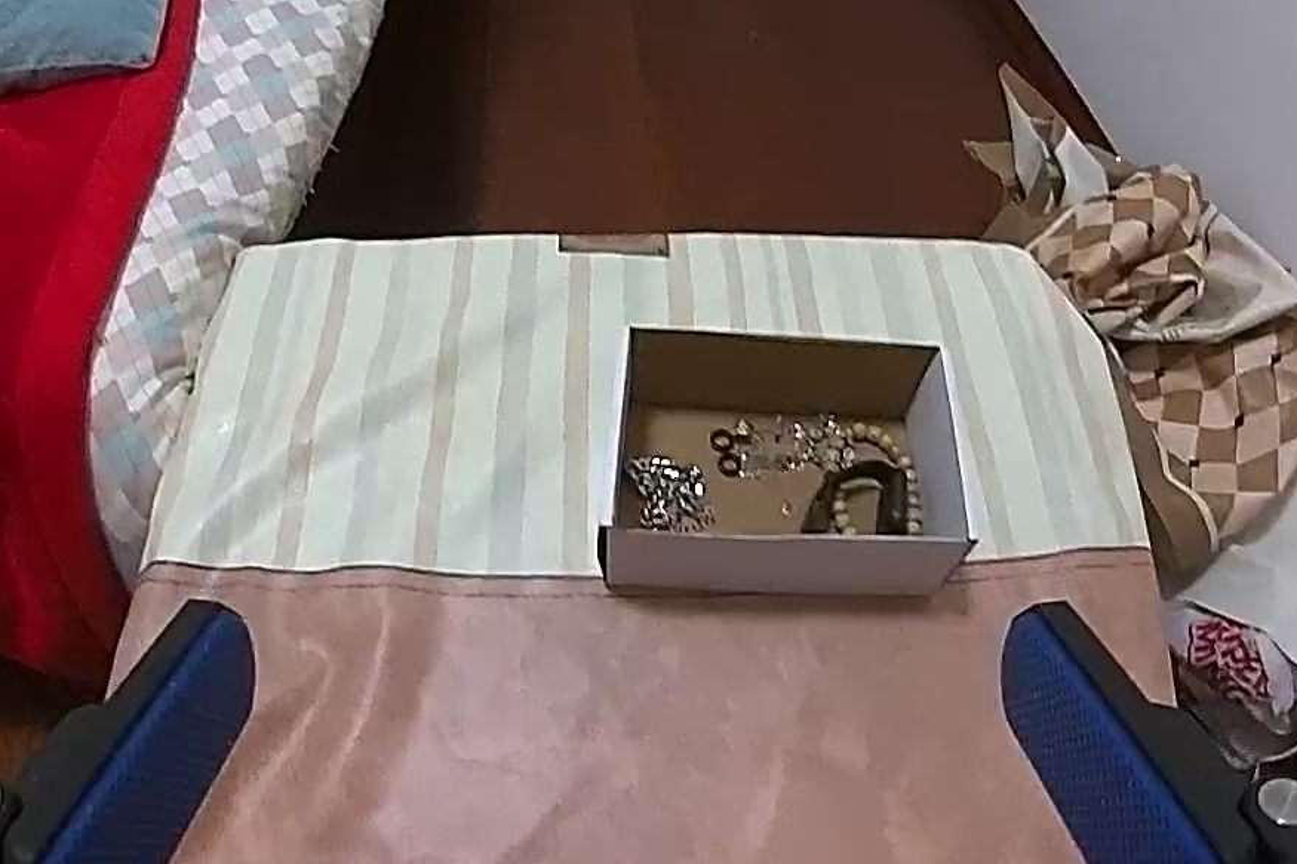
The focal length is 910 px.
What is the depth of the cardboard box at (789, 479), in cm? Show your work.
Physical size ≈ 13.6 cm
Opposite edges: (782, 592), (798, 338)
Size in pixels = √((798 - 782)² + (592 - 338)²) = 255 px
Depth = focal length × physical size / size in pixels = 910 × 13.6 / 255 = 48.5 cm
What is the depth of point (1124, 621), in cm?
44.0
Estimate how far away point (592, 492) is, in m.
0.491
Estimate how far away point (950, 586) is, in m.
0.457
